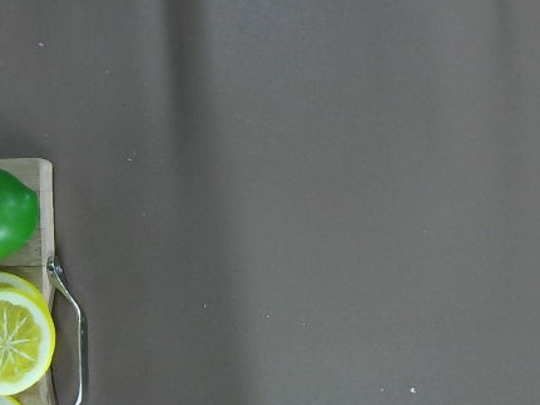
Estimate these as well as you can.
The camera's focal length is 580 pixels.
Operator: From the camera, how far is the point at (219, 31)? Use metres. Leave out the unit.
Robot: 0.361
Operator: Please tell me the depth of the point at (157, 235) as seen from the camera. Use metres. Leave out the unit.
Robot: 0.358
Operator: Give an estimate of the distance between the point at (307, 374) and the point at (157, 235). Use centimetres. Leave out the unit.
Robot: 12.6
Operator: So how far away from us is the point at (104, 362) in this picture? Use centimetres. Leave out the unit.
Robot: 35.6
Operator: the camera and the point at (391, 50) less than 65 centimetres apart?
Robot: yep
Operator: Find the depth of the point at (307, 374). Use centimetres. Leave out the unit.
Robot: 35.0
